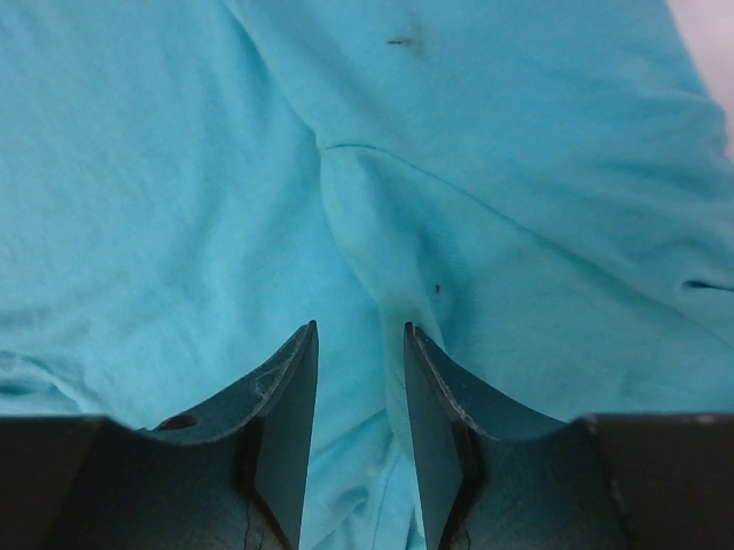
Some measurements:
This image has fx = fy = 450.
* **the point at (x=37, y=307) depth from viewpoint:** 20.5 centimetres
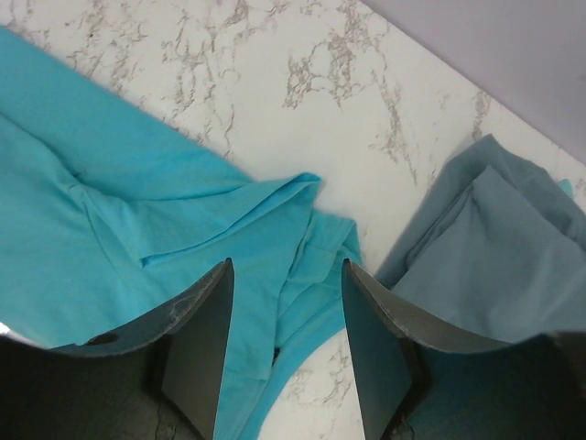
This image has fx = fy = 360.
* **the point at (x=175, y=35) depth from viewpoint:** 30.6 centimetres
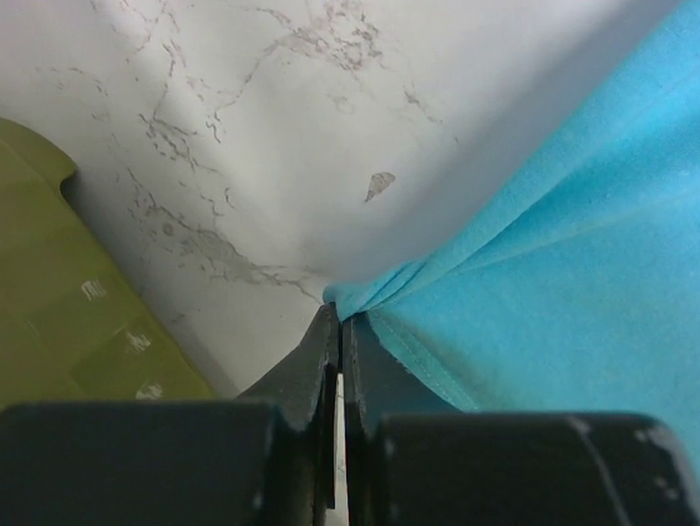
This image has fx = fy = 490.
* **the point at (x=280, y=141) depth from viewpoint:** 15.1 centimetres
